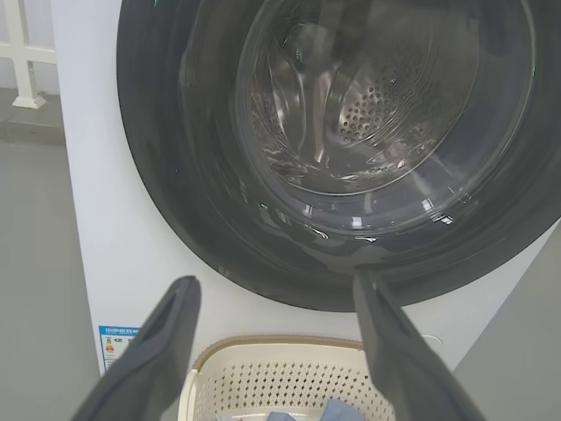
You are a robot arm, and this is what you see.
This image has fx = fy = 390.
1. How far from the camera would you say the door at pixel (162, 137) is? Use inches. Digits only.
14
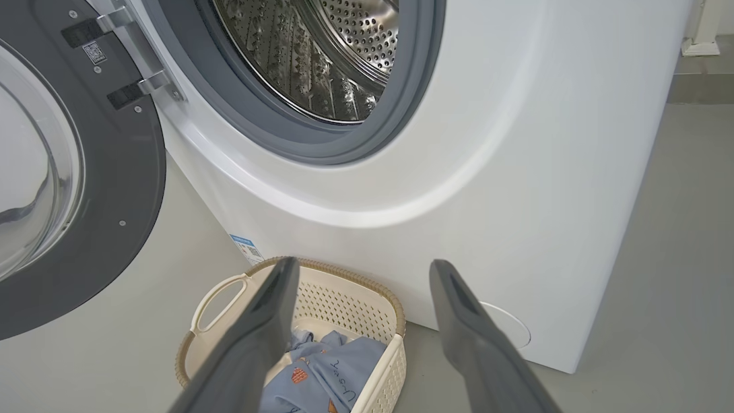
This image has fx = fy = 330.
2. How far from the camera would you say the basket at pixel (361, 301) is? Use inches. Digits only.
18
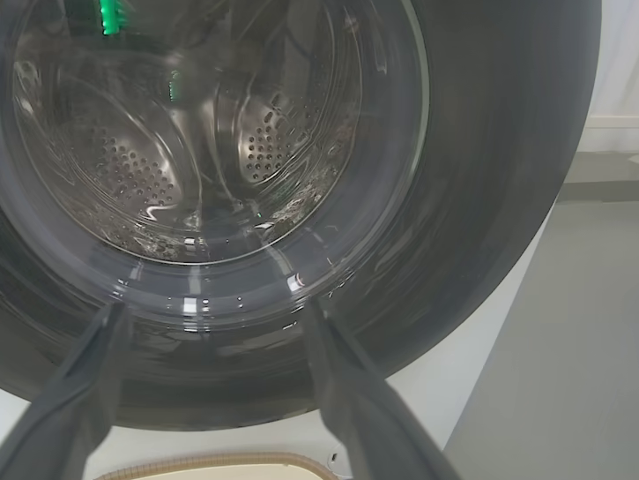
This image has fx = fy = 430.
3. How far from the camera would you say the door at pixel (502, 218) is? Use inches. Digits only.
13
